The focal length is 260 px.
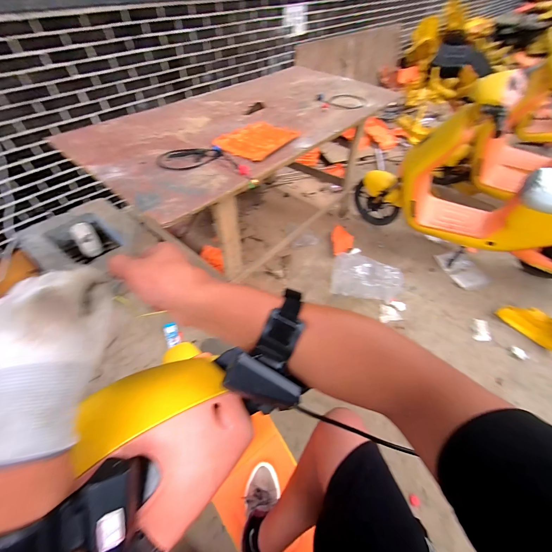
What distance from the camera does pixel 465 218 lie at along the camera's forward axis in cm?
158.3

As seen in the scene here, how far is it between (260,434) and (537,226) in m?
1.669

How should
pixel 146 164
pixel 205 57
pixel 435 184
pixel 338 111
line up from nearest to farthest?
pixel 146 164 < pixel 338 111 < pixel 205 57 < pixel 435 184

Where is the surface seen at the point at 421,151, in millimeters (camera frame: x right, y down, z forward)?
(787, -669, 1394)

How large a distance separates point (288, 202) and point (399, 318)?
1.282 m

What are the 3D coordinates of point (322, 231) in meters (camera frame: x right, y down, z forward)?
(0.339, -0.321, 1.867)

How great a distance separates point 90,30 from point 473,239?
2.554 meters

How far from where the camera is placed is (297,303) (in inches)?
10.47

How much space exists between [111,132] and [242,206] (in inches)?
39.27

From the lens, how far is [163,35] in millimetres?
1694

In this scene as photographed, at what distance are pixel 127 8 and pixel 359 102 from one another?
1453 mm

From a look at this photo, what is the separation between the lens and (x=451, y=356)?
1382mm

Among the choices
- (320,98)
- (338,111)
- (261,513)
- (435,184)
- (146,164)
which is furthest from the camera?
(435,184)

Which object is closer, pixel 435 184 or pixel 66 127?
pixel 66 127

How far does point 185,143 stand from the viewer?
45.97 inches

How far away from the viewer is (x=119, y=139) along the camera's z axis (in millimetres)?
1188

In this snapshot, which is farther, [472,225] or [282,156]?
[472,225]

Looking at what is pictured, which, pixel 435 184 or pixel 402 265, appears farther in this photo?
pixel 435 184

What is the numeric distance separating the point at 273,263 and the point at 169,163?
816 mm

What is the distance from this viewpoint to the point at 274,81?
5.361 feet

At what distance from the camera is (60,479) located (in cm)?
19.9

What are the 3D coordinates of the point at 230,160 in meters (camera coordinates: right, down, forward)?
(-0.185, -0.463, 1.039)

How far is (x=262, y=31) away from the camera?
2.126m
